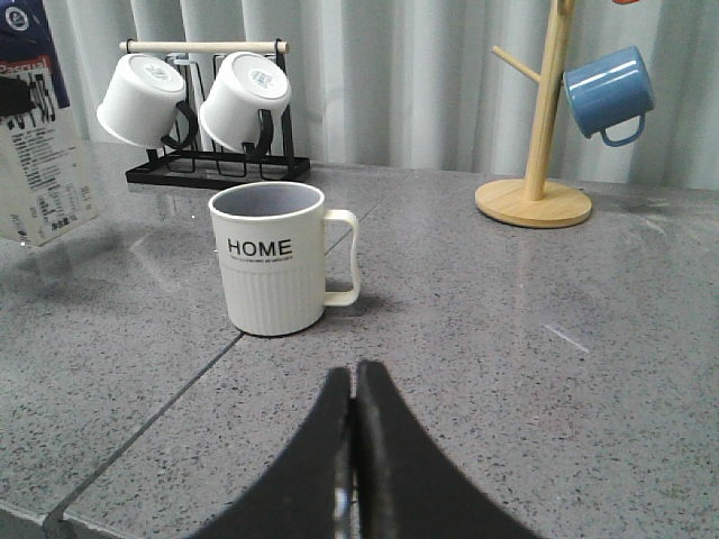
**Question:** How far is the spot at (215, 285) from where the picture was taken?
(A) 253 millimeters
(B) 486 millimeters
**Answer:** B

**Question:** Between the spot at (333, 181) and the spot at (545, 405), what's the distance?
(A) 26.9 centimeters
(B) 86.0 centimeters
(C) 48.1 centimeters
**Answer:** C

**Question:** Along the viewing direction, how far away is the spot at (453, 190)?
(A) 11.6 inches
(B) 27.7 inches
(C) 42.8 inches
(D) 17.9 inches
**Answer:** B

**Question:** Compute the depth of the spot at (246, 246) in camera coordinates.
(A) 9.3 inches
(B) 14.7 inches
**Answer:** B

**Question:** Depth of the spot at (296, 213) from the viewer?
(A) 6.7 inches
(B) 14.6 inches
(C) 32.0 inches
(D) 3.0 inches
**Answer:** B

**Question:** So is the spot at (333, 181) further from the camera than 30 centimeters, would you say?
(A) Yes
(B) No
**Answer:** A

